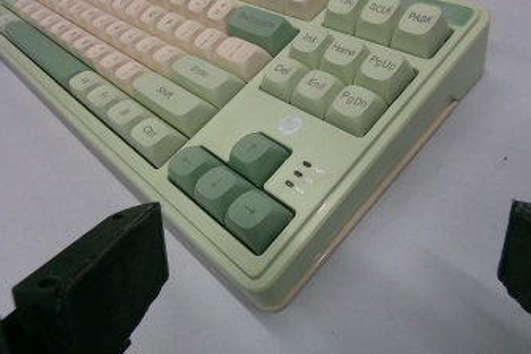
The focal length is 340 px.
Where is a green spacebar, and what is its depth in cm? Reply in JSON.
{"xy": [52, 59], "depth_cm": 20.8}
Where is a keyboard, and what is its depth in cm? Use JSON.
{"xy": [259, 106], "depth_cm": 14.8}
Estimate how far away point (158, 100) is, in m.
0.160
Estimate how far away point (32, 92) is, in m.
0.245
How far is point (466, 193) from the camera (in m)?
0.143
